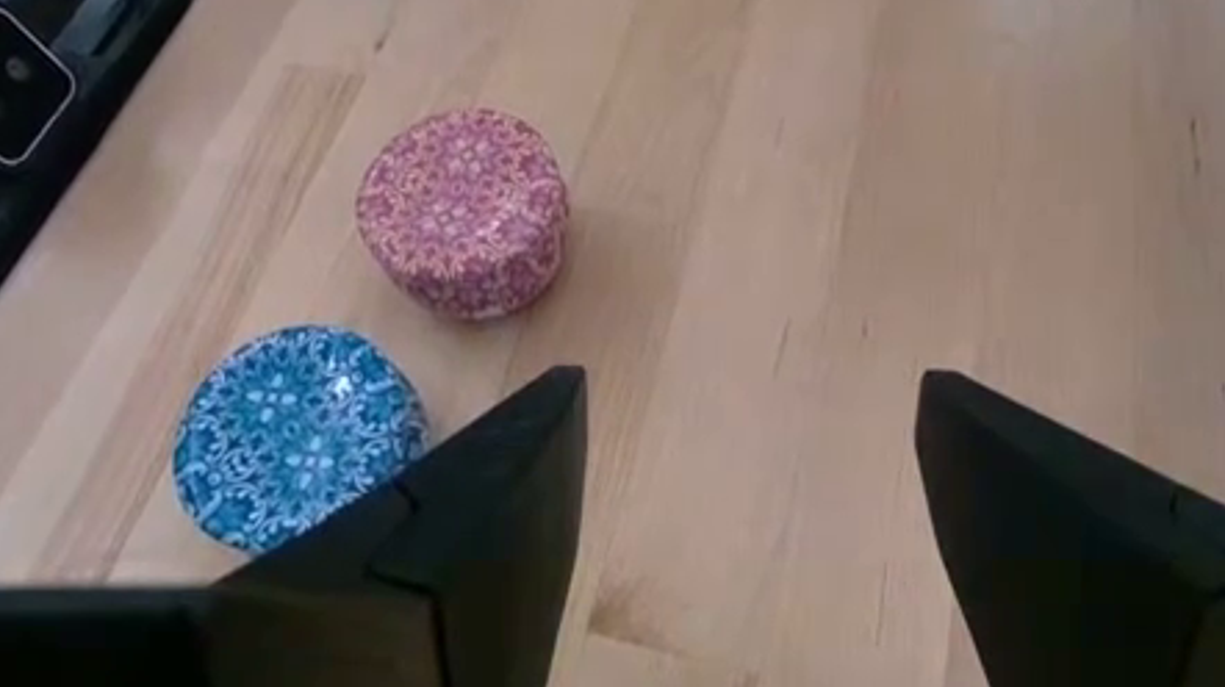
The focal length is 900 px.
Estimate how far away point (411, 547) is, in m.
0.064
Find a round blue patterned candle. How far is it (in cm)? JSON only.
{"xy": [303, 427], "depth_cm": 23.6}
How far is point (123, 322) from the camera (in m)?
0.300
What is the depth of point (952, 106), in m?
0.320
